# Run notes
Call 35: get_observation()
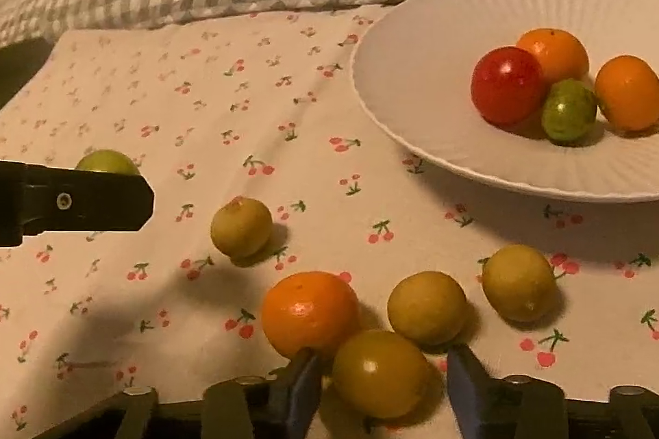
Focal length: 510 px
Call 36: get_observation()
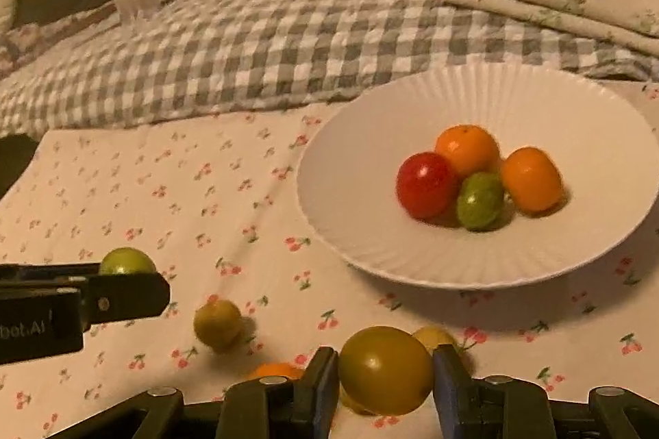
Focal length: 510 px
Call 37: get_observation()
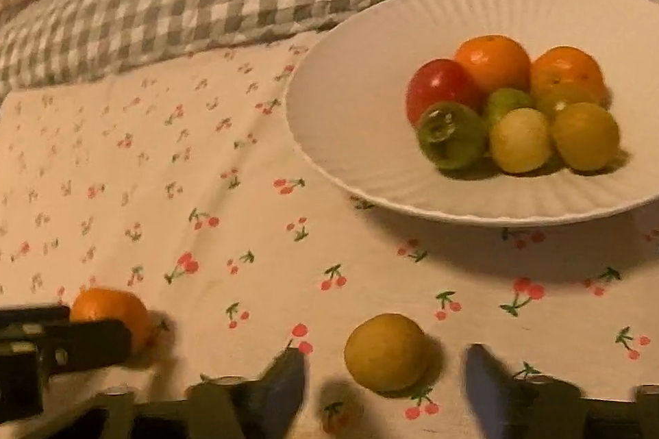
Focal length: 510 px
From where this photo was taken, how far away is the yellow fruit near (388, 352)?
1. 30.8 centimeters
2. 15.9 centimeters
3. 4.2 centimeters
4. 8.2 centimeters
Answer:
2
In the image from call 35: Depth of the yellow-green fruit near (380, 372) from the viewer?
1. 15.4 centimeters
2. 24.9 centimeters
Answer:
1
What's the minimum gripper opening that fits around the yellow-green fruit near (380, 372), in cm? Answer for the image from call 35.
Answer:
2.9 centimeters
